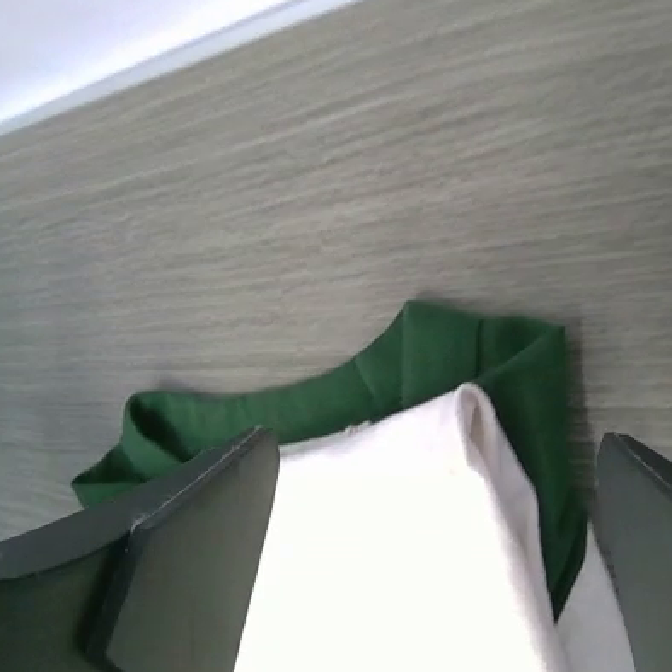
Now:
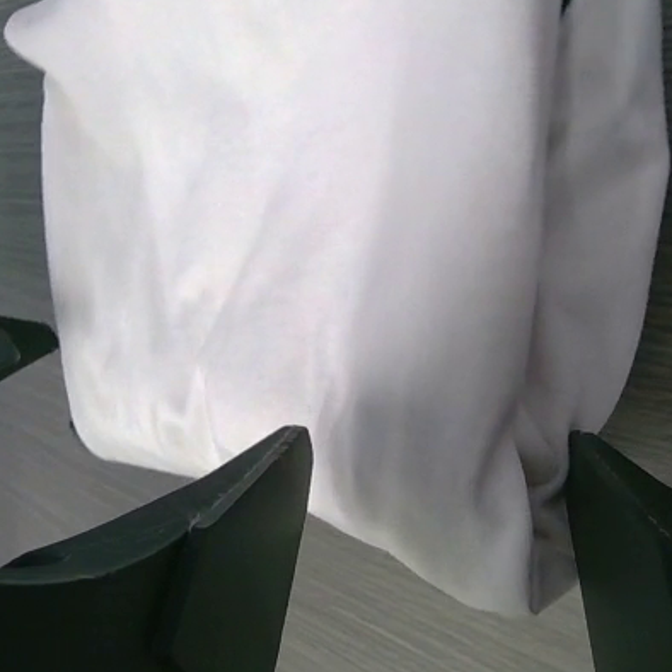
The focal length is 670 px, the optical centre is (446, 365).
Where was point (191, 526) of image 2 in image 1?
on the gripper
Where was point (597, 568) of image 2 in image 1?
on the gripper
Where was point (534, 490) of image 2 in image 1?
moved
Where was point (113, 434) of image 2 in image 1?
out of view
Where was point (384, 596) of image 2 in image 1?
out of view
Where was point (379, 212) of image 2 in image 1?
out of view
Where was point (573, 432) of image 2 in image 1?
on the gripper
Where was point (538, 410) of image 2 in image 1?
out of view
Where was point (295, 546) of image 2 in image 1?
on the gripper
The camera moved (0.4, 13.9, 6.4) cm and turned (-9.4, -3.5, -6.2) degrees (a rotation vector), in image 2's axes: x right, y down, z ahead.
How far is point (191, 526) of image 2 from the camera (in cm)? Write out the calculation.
Match in image 1: it moves with the camera, so can't triangulate
Depth by eye ≈ 8.7 cm
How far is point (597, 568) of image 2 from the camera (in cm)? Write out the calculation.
Match in image 1: it moves with the camera, so can't triangulate
Depth by eye ≈ 12.0 cm
